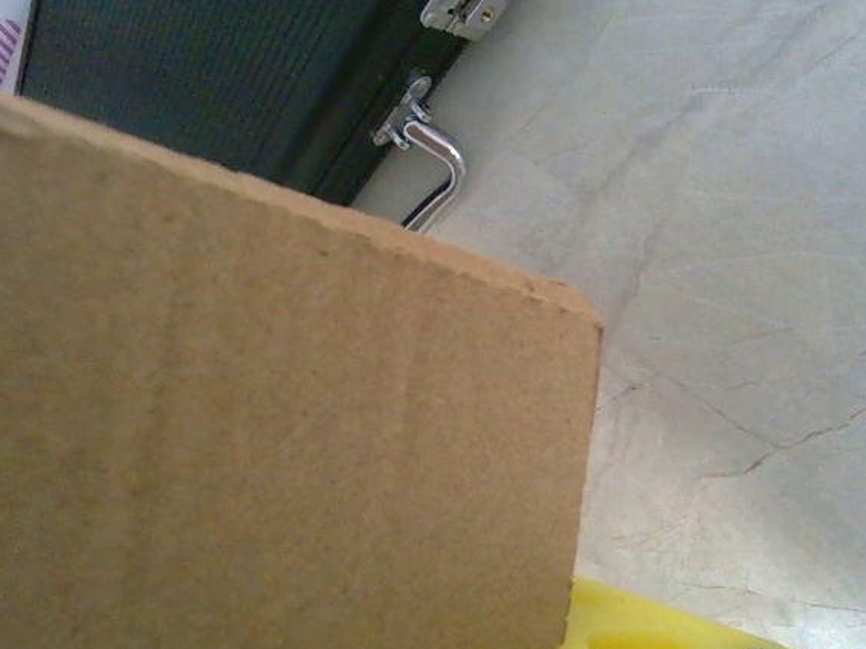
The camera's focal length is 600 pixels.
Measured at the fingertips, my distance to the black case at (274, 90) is twenty-one centimetres.
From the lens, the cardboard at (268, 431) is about five centimetres away.
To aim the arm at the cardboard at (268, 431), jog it one centimetre left and five centimetres up.
